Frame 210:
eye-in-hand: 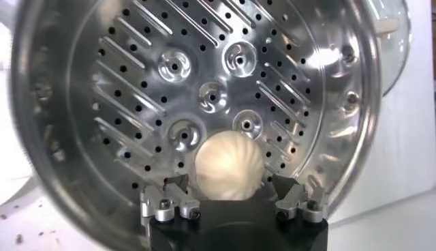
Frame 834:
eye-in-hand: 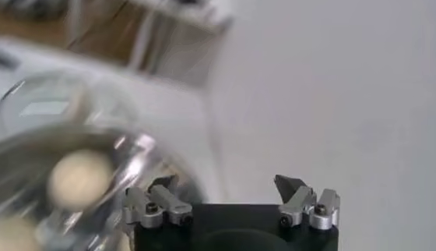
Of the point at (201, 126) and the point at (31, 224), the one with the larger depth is the point at (201, 126).
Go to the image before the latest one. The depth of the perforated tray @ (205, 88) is 0.241 m.
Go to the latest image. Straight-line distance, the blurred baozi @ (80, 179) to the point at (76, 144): 0.051 m.
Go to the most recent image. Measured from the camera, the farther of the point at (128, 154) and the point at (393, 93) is the point at (128, 154).
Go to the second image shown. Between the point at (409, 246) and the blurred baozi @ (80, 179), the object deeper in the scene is the blurred baozi @ (80, 179).
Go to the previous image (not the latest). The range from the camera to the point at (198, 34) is 0.234 m.
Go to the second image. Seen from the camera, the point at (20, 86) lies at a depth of 0.568 m.
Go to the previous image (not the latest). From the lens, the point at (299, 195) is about 0.165 m away.
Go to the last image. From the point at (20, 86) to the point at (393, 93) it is 0.717 m.
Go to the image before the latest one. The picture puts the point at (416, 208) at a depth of 0.481 m.
